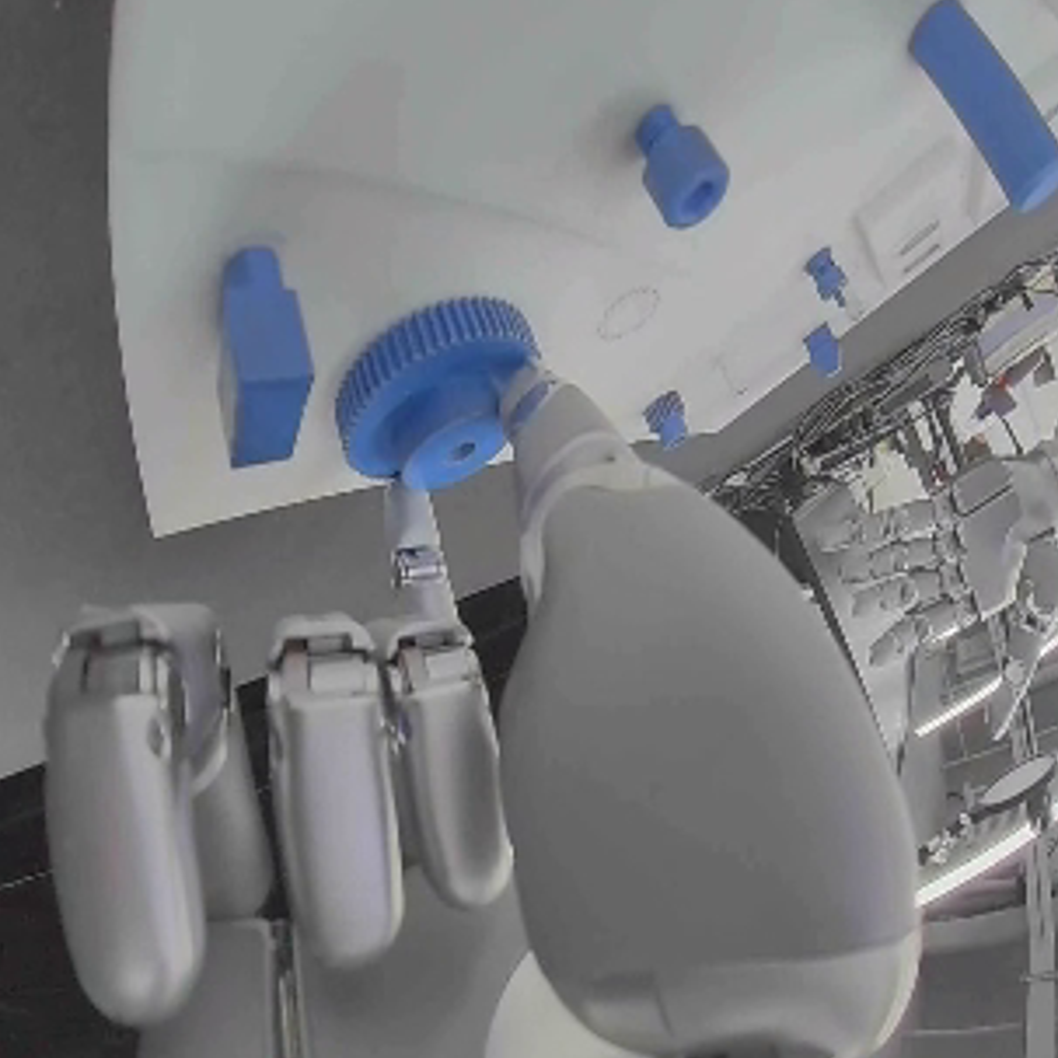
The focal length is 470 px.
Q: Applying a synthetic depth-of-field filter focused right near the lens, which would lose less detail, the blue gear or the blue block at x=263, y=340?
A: the blue block
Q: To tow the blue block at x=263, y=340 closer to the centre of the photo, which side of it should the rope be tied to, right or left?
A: right
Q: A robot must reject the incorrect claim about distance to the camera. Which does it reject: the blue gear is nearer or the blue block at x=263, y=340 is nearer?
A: the blue gear is nearer
